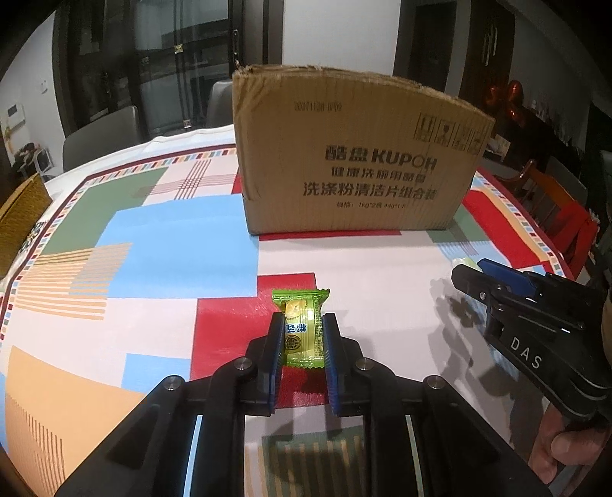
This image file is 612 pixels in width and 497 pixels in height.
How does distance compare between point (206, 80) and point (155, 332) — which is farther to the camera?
point (206, 80)

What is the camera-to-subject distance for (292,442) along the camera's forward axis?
112 millimetres

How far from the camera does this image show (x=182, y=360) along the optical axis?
0.14 m

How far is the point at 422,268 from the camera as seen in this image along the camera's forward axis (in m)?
0.21

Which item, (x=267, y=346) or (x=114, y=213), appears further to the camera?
(x=114, y=213)

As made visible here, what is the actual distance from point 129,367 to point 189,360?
0.181 feet

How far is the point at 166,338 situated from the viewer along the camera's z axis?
151mm

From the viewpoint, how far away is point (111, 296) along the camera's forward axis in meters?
0.17

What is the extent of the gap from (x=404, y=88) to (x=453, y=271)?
0.14 metres

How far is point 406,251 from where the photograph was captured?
22.2cm

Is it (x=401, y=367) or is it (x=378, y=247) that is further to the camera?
(x=378, y=247)

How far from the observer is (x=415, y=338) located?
16.1cm

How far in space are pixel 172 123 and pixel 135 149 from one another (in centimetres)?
97.1

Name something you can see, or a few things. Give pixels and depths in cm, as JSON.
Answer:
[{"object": "patterned tablecloth", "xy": [160, 244], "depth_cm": 21.7}]

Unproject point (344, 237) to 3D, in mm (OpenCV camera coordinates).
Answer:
(41, -22, 231)

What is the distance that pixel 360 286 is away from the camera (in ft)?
0.63

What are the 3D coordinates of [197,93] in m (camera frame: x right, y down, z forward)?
(-0.612, -0.965, 1.016)

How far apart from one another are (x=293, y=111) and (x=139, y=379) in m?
0.22
